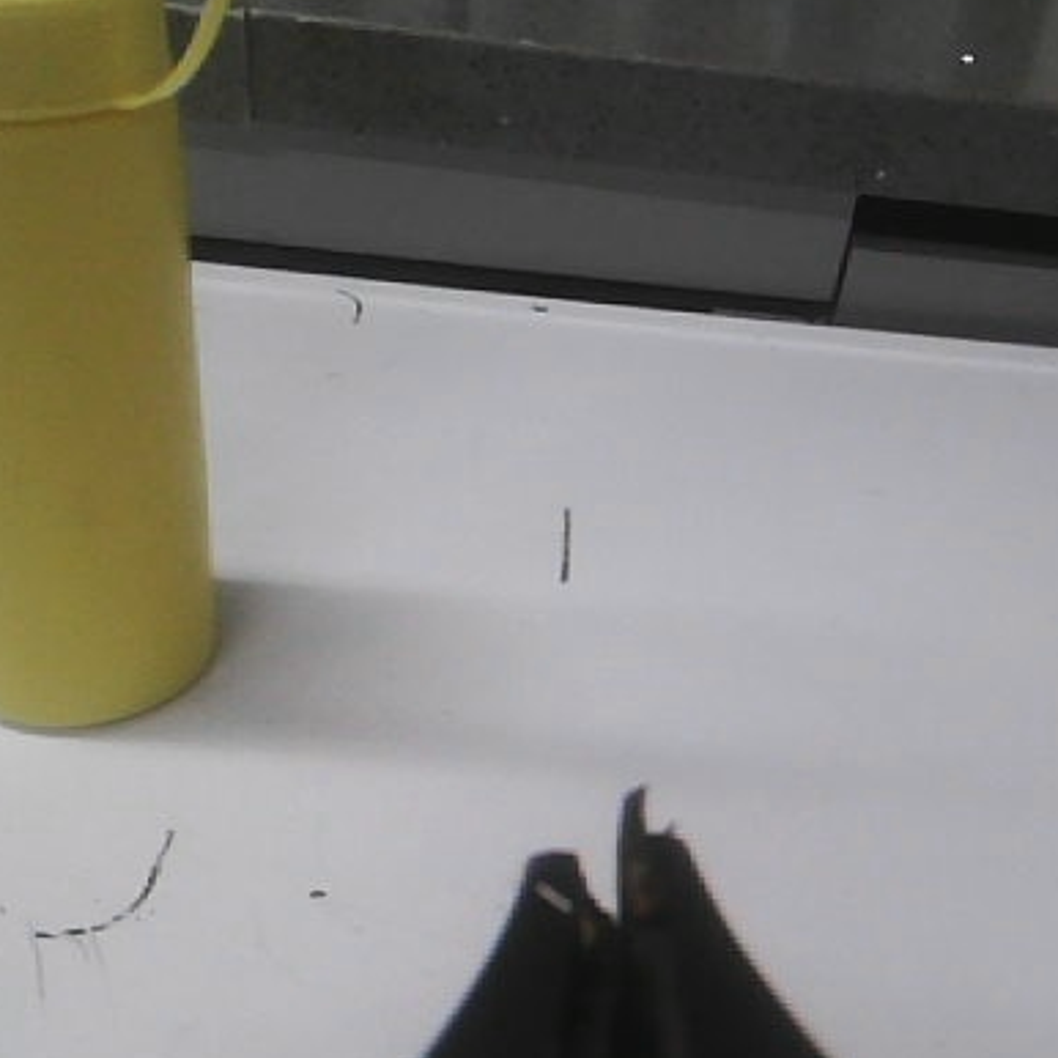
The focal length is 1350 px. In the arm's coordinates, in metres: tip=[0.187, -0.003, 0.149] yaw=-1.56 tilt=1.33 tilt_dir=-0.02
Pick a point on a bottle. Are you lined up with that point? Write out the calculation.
Bottle: at (26, 338)
Going straight down, the gripper lands: below the image
Offset right in the image ~ -0.105 m
Offset up in the image ~ 0.156 m
Image right, in the arm's axes = (cos(yaw), sin(yaw)) = (cos(-1.56), sin(-1.56)) = (0.011, -1.000)
Image up, in the arm's axes = (-sin(yaw), cos(yaw)) = (1.000, 0.011)
Move = offset right * image right + offset up * image up = -0.105 * (0.011, -1.000) + 0.156 * (1.000, 0.011) = (0.155, 0.107) m
New position = tip + move = (0.187, -0.003) + (0.155, 0.107) = (0.342, 0.104) m
Distance to move = sqrt(0.155**2 + 0.107**2) = 0.188 m
Lined up (within 0.02 m)? 0.188 >= 0.02, so no
